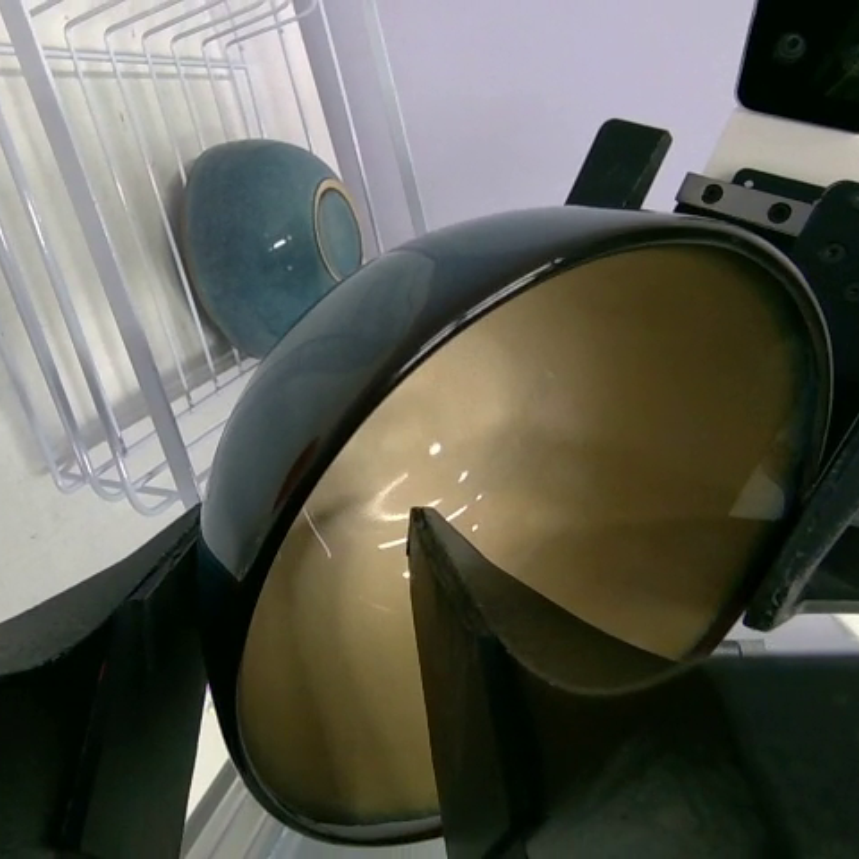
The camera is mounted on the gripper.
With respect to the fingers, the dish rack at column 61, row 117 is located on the left.
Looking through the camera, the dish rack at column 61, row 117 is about twenty-two centimetres away.
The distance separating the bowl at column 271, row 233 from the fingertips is twenty-nine centimetres.
